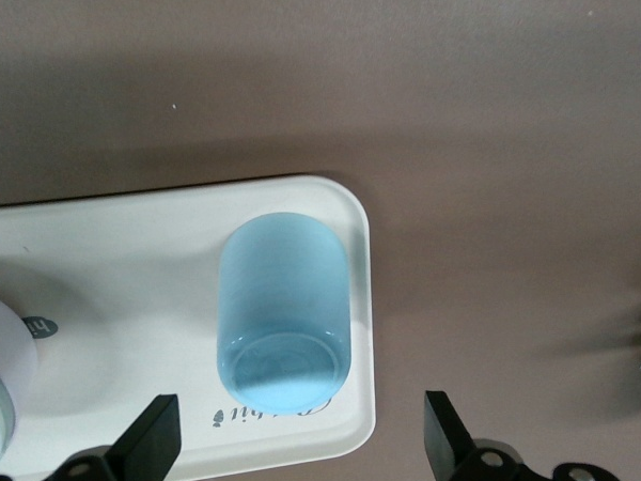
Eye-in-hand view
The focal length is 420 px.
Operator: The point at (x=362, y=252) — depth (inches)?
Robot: 9.6in.
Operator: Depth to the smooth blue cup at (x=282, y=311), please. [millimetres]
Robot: 164mm.
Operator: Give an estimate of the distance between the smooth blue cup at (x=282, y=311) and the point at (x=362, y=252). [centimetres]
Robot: 9.2cm.
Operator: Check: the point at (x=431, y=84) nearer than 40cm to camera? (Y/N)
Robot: Y.
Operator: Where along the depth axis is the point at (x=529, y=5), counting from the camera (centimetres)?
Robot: 19.8cm.
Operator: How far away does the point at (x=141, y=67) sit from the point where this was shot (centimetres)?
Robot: 19.4cm.
